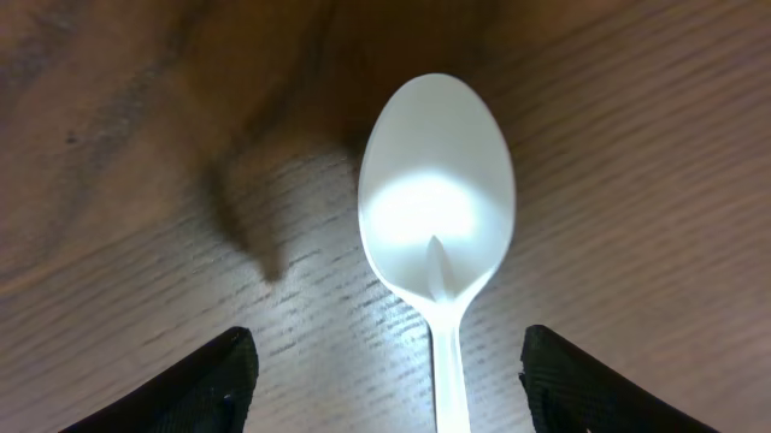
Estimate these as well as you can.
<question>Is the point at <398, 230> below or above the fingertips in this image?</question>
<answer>above</answer>
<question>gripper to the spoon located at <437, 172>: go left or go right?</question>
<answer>right</answer>
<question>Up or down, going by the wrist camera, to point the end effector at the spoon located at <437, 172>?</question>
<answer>up</answer>
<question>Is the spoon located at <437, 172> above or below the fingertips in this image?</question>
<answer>above</answer>
